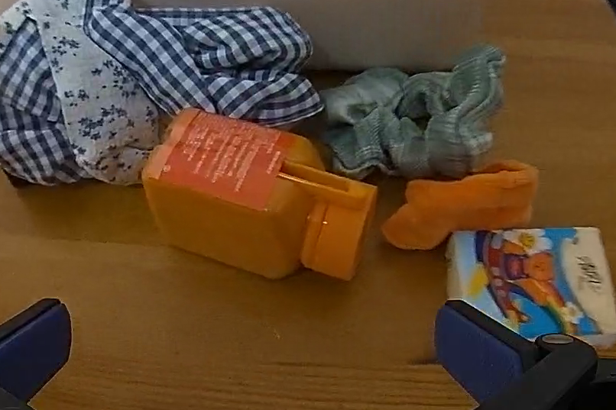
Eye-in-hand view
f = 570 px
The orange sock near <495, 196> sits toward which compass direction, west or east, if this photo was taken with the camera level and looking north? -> east
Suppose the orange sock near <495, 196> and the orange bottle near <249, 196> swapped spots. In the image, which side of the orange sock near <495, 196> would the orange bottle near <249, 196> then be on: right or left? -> right
